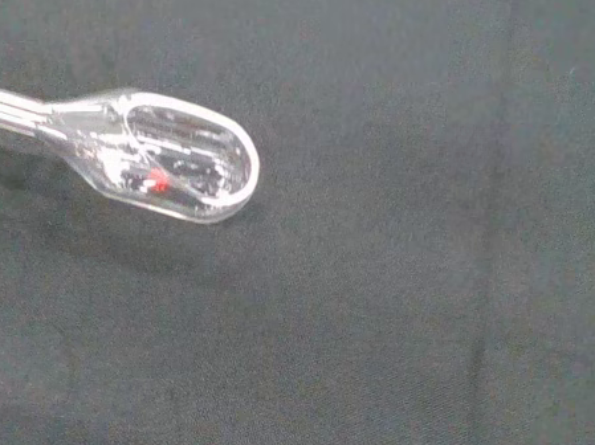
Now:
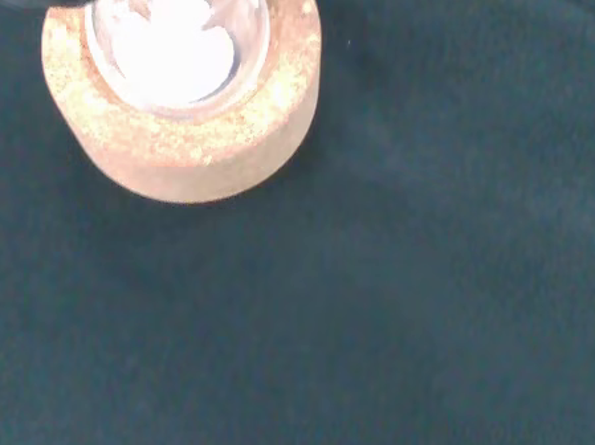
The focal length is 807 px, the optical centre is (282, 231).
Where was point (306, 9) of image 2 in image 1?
out of view
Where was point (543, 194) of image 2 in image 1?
out of view
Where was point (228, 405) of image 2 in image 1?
out of view
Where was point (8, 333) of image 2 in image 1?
out of view
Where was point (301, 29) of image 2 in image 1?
out of view
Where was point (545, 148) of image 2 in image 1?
out of view
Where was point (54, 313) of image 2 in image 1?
out of view
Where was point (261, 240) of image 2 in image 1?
out of view
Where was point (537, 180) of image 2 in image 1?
out of view
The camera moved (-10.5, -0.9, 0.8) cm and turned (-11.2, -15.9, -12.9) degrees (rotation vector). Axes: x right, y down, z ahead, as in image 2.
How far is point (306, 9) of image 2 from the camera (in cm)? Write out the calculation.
Match in image 1: out of view, so can't triangulate
Depth by eye: about 22.8 cm
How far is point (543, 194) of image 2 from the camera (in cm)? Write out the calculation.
Match in image 1: out of view, so can't triangulate
Depth by eye: about 24.6 cm
